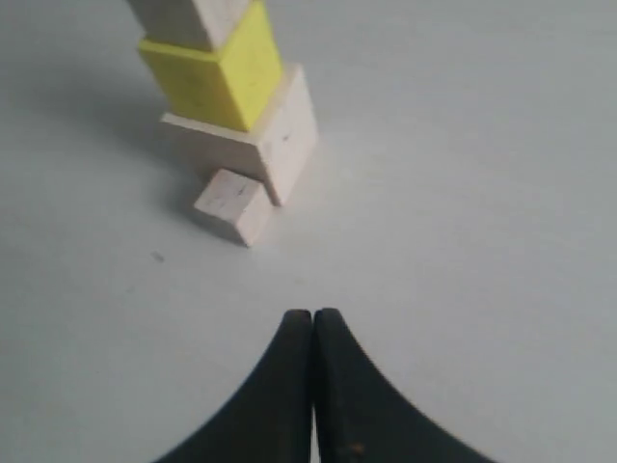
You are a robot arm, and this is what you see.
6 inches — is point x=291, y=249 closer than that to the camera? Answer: no
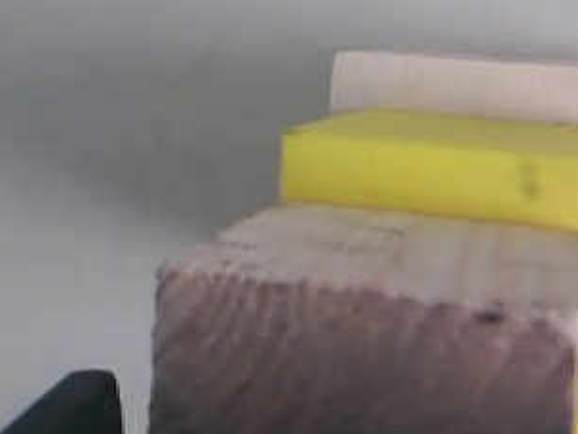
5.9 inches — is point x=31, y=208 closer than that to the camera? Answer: no
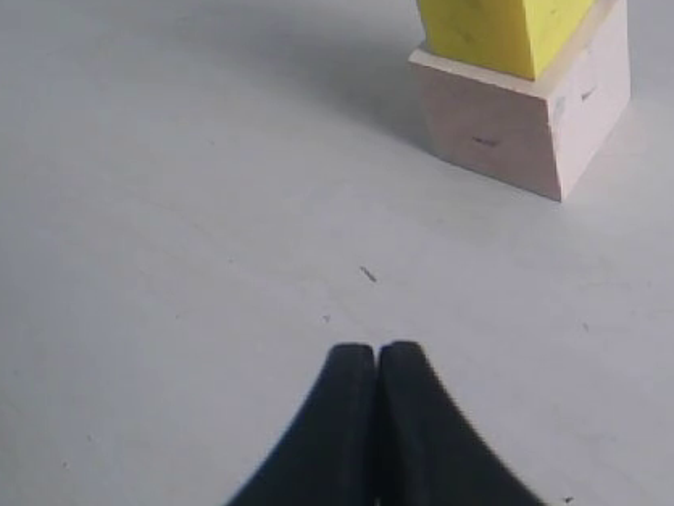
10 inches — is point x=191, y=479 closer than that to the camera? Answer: no
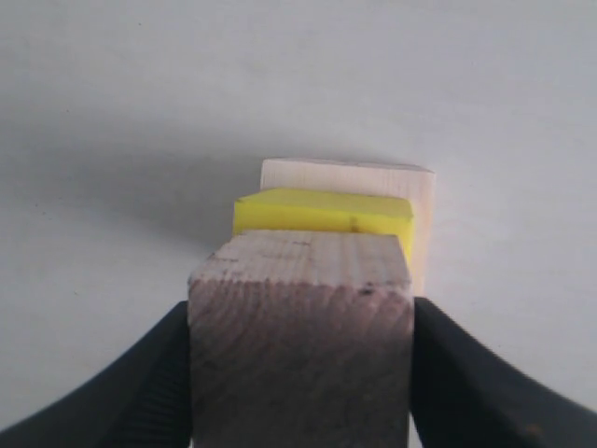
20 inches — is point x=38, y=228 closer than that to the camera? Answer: yes
